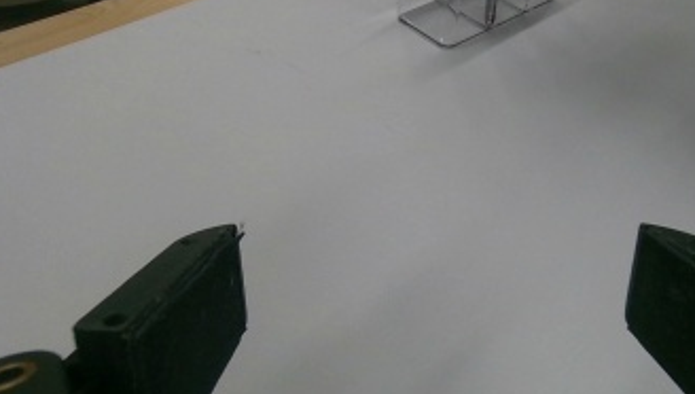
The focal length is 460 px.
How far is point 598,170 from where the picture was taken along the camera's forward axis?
0.25m

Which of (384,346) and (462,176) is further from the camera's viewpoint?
(462,176)

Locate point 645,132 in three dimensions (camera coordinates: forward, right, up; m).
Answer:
(0.265, 0.180, 0.039)

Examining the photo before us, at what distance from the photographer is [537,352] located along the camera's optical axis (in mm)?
184

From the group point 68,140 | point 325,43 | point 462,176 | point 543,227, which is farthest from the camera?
point 325,43

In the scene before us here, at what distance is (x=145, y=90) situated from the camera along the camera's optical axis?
1.049 ft

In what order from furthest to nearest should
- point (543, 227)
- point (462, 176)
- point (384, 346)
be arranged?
point (462, 176) > point (543, 227) > point (384, 346)

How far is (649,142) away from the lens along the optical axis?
259mm

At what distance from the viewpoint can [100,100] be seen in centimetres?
31.4

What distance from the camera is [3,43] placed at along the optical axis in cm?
40.1

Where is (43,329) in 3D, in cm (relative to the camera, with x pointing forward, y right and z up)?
(20.9, -13.2, -5.8)

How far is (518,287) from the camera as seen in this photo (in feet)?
0.67

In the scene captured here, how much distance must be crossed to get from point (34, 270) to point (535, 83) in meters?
0.30

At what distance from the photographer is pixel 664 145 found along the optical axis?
0.26 m

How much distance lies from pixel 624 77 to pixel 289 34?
0.788 ft

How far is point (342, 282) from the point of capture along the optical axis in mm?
214

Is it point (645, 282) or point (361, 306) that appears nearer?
point (645, 282)

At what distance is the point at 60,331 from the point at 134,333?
7.08 inches

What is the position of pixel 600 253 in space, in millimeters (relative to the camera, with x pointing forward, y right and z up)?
(213, 124, -27)

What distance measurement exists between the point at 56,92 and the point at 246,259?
7.82 inches

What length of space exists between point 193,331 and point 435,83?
0.867 feet

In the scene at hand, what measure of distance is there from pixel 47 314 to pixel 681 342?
0.784 feet

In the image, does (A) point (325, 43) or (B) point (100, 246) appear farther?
(A) point (325, 43)
